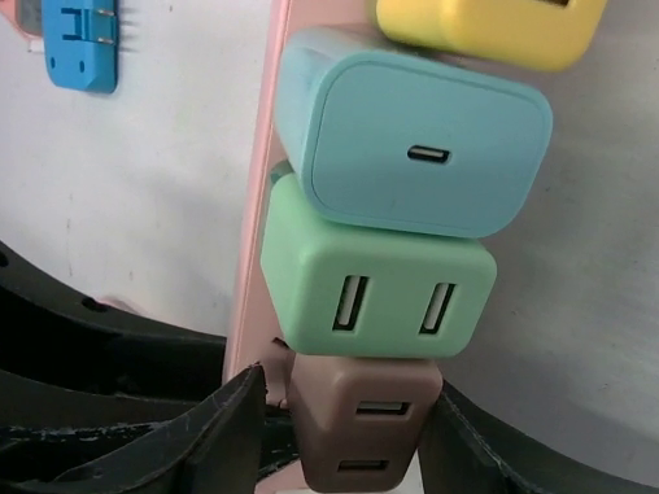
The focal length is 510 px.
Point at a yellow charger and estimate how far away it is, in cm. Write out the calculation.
Location: (544, 35)
Edges: (387, 35), (593, 35)
Apparent span = 593 - 387 = 206 px
Physical span ≈ 3.3 cm
Depth = focal length · physical span / apparent span = 510 · 3.3 / 206 = 8.2 cm
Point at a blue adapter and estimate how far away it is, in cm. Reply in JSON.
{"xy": [402, 141], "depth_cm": 8.4}
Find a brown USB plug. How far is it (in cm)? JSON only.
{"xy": [359, 409], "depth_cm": 11.3}
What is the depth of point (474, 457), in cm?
8.2
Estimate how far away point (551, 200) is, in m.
0.13
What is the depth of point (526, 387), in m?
0.14
